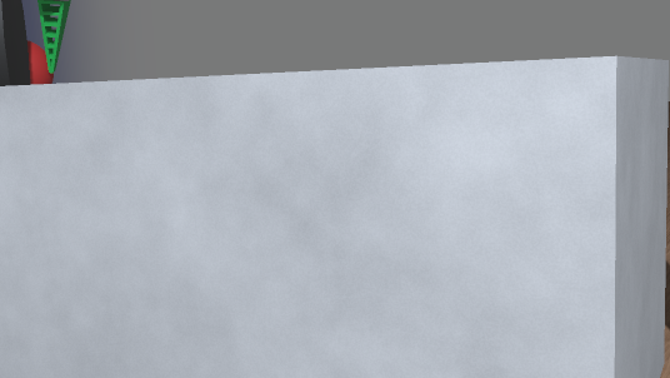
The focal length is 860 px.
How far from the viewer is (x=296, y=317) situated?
354mm

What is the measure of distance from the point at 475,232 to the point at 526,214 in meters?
0.020

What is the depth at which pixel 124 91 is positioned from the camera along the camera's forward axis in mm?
377

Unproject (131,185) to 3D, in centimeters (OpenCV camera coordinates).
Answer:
(-8.9, -0.1, 38.2)

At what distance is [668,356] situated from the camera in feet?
1.638

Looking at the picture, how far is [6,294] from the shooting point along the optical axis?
42.4 cm

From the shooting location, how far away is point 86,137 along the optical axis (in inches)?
15.33

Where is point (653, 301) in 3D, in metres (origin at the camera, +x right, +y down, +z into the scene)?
(0.156, 0.055, 0.420)

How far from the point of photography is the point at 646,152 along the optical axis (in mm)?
378

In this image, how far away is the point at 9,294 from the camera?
1.389 ft

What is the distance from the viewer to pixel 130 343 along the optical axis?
394 millimetres

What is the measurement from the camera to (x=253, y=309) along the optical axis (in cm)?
36.3

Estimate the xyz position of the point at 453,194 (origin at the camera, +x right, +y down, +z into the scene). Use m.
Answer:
(0.044, 0.002, 0.318)
